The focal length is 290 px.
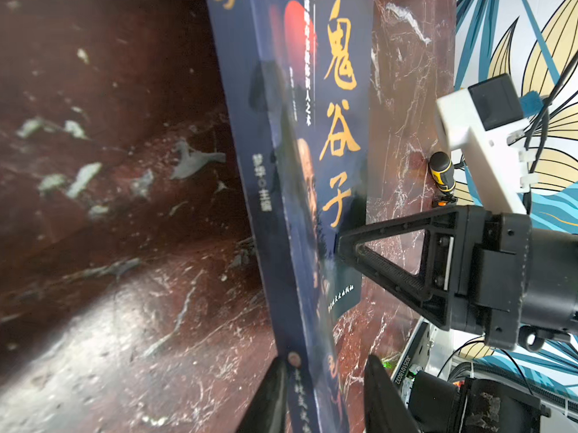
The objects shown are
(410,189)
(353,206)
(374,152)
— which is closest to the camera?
(353,206)

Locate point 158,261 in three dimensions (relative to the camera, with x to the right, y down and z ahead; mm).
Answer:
(-50, 16, 124)

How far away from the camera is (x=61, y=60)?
0.094 metres

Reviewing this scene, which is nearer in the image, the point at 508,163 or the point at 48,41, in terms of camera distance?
the point at 48,41

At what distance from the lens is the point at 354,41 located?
0.174 metres

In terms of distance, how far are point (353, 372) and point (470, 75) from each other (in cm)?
48.1

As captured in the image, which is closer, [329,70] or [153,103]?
[153,103]

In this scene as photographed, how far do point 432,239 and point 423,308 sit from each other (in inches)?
1.53

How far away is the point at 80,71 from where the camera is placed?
3.82 inches

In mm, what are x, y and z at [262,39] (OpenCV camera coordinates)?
(-7, -47, 82)

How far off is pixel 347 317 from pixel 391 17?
252mm

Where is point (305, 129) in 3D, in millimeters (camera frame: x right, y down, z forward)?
(9, -43, 151)

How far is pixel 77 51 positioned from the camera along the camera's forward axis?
96 millimetres

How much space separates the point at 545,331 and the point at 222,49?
8.52 inches

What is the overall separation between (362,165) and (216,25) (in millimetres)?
150

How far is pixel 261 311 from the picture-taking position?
0.171m

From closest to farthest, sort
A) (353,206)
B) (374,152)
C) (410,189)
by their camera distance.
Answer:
1. (353,206)
2. (374,152)
3. (410,189)

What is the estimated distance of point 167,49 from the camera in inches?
4.48

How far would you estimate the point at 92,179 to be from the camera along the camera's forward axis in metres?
0.104

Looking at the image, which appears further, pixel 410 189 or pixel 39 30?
pixel 410 189

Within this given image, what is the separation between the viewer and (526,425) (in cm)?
28.5

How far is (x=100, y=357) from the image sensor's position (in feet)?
0.374
